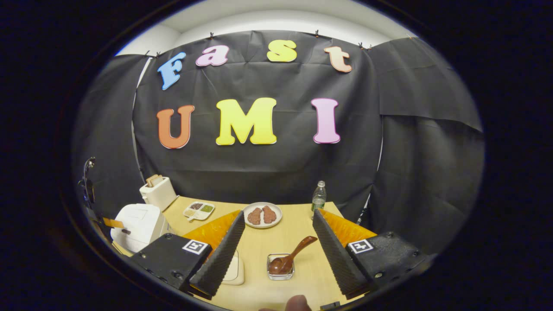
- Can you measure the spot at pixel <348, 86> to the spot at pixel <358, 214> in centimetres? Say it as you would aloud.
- One hundred twelve centimetres
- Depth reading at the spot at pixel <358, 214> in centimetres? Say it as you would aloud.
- Ninety-two centimetres
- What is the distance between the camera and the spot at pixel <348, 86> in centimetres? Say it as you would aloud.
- Seventy-five centimetres
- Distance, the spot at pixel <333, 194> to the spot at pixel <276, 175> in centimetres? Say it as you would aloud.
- Forty-three centimetres
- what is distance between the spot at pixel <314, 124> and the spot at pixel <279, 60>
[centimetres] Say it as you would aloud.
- Fifty-six centimetres
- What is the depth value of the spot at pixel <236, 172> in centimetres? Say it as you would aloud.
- Eighty centimetres
